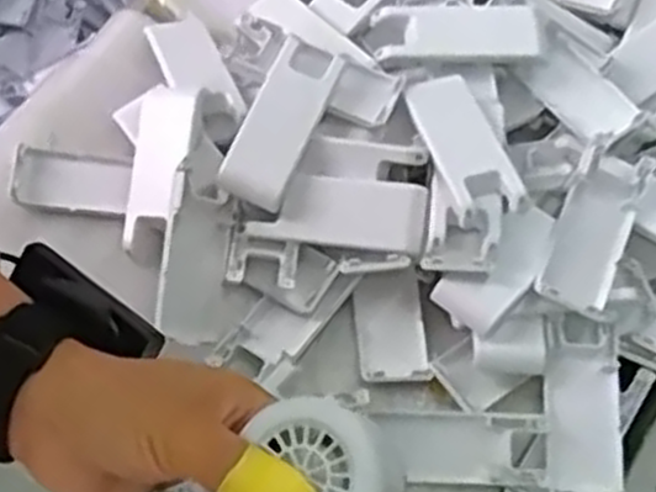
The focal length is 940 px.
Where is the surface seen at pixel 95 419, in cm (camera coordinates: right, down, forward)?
(-8.5, 6.4, 33.5)

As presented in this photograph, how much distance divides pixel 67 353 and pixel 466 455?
256 mm

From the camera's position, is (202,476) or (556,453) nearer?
(202,476)

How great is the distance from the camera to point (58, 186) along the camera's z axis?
55.7cm

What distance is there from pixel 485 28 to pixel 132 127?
220 millimetres

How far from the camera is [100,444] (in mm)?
335

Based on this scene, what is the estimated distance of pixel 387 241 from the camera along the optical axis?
532 mm

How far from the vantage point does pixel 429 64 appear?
1.933 feet

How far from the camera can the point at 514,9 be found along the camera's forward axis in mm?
605

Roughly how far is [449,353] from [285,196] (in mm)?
129

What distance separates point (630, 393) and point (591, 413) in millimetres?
32

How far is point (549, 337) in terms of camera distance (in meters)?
0.54

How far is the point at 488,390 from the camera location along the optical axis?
0.54 meters

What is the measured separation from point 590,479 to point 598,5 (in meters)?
0.30

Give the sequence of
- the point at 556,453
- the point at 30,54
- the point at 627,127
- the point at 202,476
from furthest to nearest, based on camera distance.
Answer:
the point at 30,54
the point at 627,127
the point at 556,453
the point at 202,476

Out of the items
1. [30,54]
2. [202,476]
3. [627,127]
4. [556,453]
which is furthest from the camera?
[30,54]

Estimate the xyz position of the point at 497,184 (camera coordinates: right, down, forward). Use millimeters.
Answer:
(90, -33, 533)

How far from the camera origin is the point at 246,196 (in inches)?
20.93

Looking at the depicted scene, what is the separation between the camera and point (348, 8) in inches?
23.84

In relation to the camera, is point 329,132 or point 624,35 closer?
point 329,132

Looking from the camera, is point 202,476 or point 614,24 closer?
point 202,476

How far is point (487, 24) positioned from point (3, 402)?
1.259 ft

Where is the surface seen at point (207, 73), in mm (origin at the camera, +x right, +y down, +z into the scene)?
(-73, -103, 567)
